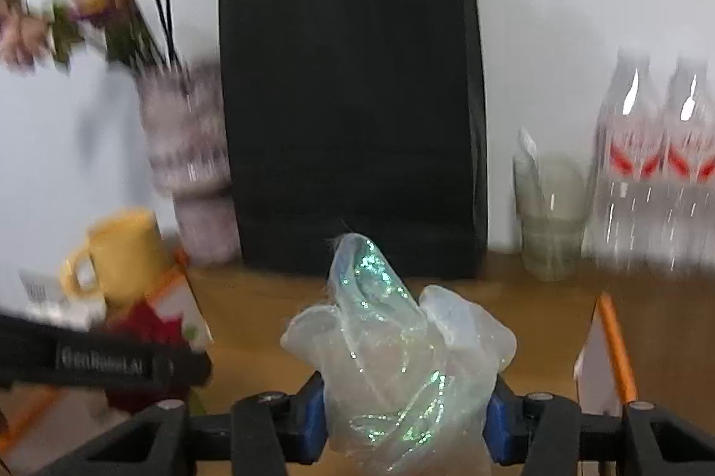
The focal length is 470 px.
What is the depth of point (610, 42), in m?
0.402
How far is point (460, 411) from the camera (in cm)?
11.7
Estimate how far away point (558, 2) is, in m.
0.399
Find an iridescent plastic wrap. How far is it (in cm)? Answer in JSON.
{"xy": [410, 371], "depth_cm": 12.1}
